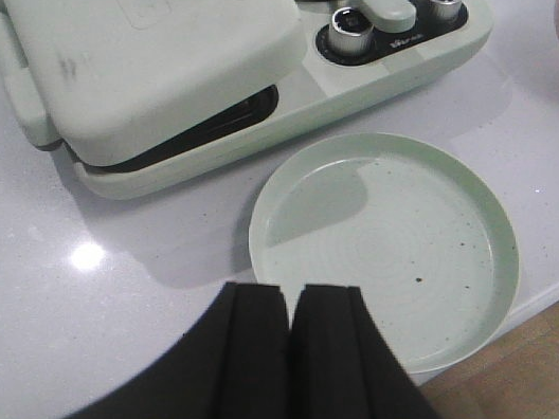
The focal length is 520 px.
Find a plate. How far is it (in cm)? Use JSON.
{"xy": [382, 214], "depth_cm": 38.5}
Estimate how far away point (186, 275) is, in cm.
36.0
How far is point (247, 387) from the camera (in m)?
0.081
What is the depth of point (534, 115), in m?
0.447
